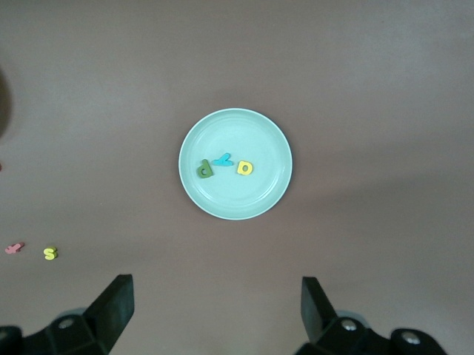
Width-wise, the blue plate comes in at 19.8 cm.
